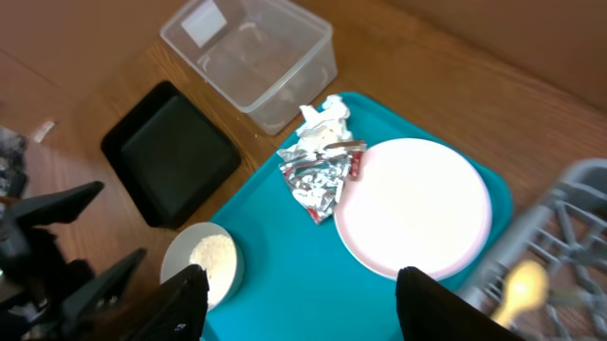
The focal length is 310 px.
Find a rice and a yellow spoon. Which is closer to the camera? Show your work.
Rice: pixel (213, 254), depth: about 45.7 cm
Yellow spoon: pixel (525, 283), depth: about 29.8 cm
Comparison: 29.8 < 45.7
Answer: yellow spoon
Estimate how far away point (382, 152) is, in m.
0.433
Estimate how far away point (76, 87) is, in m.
0.742
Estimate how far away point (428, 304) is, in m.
0.072
